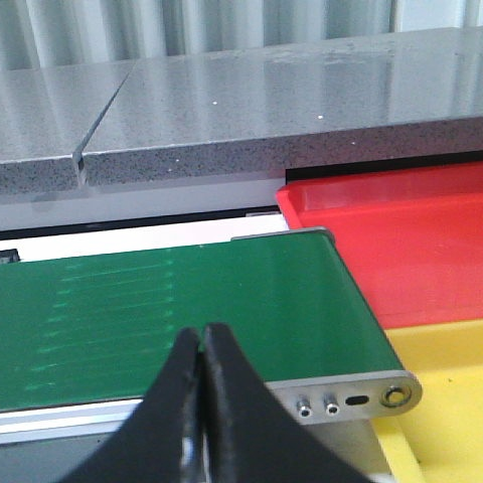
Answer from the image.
From the camera's viewpoint, does the red tray near (430, 236) sit closer or farther than the yellow tray near (461, 435)?
Farther

If you start at the red tray near (430, 236) and move toward the yellow tray near (461, 435) in the picture, do you go down or up?
Down

Seen in this image, does the yellow tray near (461, 435) lie left or right of the gripper?
Right

Horizontally in the frame, is the red tray near (430, 236) to the right or left of the hand?
Right

